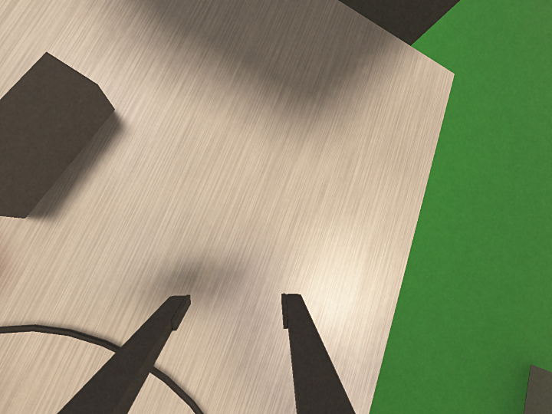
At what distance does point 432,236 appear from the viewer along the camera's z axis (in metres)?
1.295

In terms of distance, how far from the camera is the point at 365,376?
0.719 feet

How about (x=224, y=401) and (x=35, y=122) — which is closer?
(x=35, y=122)

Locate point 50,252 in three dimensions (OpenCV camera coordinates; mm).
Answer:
(-147, 30, 171)

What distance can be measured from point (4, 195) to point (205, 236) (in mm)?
112

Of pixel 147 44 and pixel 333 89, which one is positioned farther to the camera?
pixel 333 89

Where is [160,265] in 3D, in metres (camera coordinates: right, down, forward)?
(-0.082, 0.042, 0.187)

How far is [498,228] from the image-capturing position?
55.79 inches

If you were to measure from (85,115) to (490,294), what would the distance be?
177.6 cm

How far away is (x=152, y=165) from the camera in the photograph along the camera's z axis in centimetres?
19.3

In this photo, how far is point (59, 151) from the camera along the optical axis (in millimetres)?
161

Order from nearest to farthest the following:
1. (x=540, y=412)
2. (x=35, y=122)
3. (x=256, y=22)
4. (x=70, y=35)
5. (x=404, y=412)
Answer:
(x=35, y=122) < (x=70, y=35) < (x=256, y=22) < (x=404, y=412) < (x=540, y=412)

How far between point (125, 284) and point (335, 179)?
182mm

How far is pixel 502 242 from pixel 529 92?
0.968 meters

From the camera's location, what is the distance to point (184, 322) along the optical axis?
7.38 inches

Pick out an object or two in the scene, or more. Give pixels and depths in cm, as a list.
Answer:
- block [44,130]: 14.7 cm

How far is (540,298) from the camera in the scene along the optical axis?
144.2 cm

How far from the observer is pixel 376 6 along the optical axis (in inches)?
15.62
